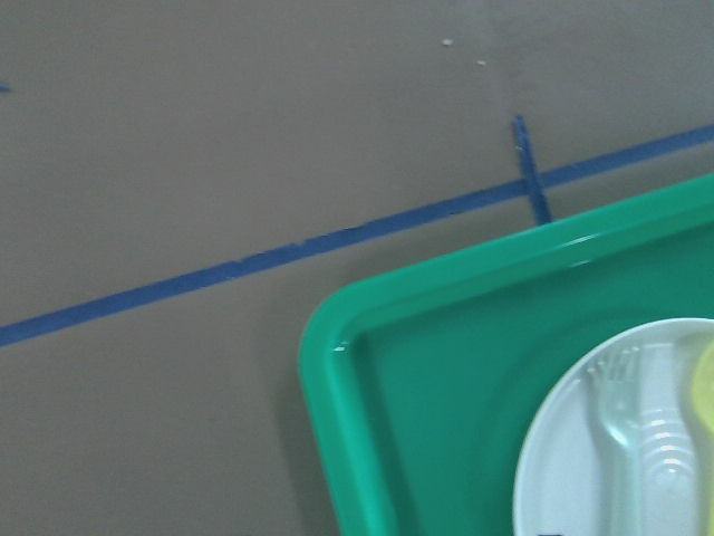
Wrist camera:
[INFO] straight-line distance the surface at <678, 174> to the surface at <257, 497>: 30.3 cm
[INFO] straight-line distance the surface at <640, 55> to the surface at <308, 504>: 32.1 cm
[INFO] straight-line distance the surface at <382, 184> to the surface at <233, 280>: 10.0 cm
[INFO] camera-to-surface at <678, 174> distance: 31.1 cm
